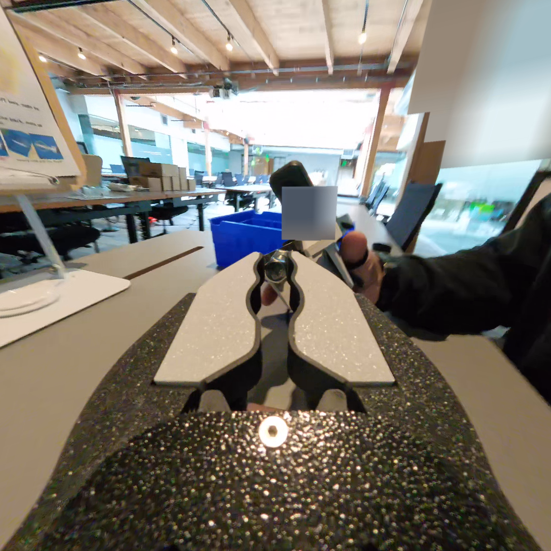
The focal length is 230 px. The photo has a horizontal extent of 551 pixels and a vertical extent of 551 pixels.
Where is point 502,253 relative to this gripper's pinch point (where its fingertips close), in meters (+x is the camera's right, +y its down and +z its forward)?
(0.313, -0.020, 0.174)

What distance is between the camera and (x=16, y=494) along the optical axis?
0.14m

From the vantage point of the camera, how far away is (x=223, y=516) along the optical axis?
39mm

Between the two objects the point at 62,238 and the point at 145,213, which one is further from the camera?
the point at 145,213

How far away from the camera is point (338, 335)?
7.9cm

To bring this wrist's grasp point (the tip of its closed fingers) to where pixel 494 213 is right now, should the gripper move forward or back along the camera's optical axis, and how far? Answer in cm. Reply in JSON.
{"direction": "forward", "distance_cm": 279.6}

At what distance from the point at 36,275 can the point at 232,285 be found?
1.616 feet

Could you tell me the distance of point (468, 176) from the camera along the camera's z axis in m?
3.39

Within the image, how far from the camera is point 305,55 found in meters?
4.97

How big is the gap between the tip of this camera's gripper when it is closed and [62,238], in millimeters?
2288

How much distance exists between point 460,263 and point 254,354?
386 millimetres

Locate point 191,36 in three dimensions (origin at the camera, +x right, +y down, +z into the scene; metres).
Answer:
(-1.533, -4.355, 4.209)

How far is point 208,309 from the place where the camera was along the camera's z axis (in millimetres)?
88

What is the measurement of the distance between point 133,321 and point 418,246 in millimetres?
4779

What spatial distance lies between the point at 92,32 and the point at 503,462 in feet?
24.24

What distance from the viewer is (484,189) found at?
9.898ft

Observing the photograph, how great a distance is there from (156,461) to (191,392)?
0.056 feet

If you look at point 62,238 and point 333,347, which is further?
point 62,238

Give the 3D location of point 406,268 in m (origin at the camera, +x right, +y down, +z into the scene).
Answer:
(0.183, -0.010, 0.323)

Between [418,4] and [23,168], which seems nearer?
[23,168]

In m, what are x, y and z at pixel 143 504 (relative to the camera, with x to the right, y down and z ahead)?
(-0.023, 0.040, 0.040)

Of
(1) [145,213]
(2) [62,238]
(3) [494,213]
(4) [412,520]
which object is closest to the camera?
(4) [412,520]

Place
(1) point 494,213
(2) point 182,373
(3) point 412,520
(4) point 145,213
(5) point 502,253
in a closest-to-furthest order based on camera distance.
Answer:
(3) point 412,520, (2) point 182,373, (5) point 502,253, (4) point 145,213, (1) point 494,213

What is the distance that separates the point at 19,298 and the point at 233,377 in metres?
0.42

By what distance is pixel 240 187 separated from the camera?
451.0 cm

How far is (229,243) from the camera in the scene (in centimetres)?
47.6

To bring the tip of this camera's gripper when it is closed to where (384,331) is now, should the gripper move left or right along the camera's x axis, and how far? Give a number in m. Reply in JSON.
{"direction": "right", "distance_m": 0.038}
